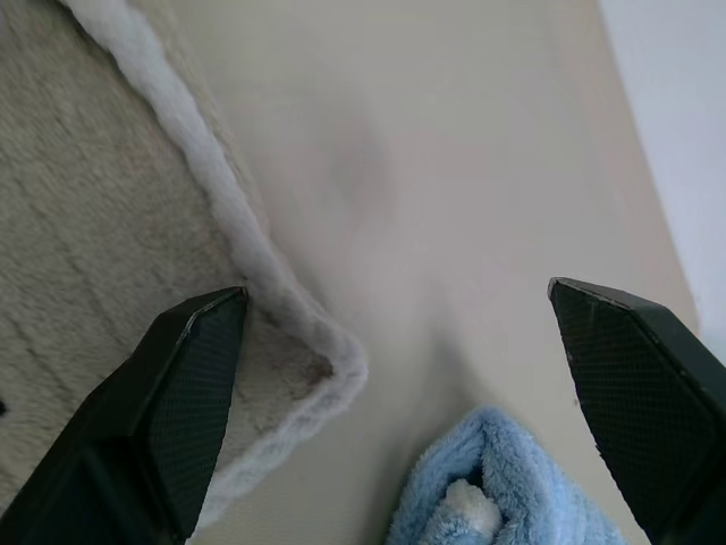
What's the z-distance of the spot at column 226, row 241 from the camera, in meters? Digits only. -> 0.101
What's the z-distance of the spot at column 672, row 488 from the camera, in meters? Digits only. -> 0.063
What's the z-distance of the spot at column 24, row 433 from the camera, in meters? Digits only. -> 0.077
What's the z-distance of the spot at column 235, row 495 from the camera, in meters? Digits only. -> 0.093
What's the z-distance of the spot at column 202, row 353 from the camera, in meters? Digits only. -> 0.074
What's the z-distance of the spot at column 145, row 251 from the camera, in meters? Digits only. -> 0.092
